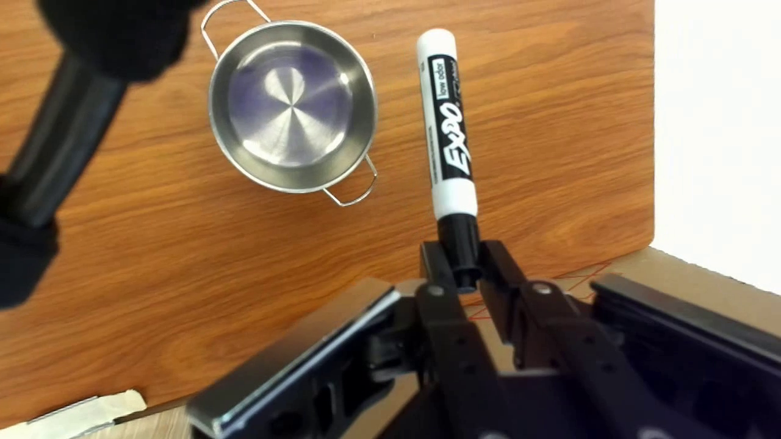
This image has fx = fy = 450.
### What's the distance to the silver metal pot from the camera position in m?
~0.31 metres

